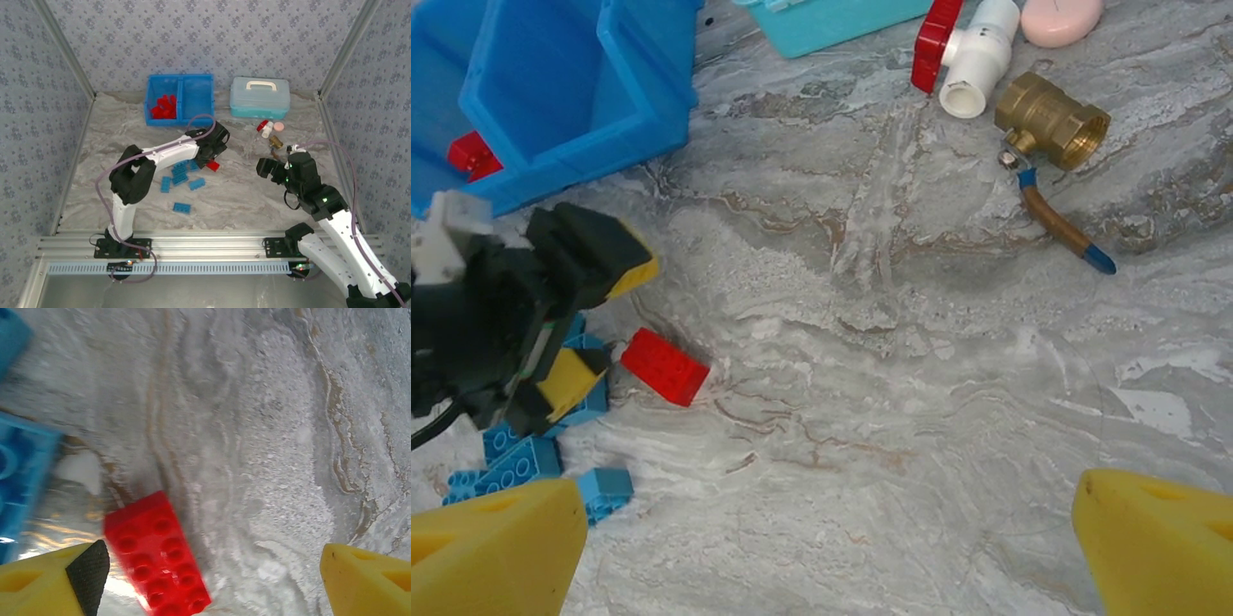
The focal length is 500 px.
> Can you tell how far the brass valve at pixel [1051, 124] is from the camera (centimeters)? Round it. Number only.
28
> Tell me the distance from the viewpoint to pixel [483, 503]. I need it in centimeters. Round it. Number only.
8
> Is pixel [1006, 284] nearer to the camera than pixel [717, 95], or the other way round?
pixel [1006, 284]
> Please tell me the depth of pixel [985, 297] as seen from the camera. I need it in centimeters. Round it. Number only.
30
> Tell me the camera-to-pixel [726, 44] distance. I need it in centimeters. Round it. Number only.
48
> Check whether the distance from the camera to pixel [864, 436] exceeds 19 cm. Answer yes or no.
Yes.
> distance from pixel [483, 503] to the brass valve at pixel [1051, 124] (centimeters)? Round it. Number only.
31
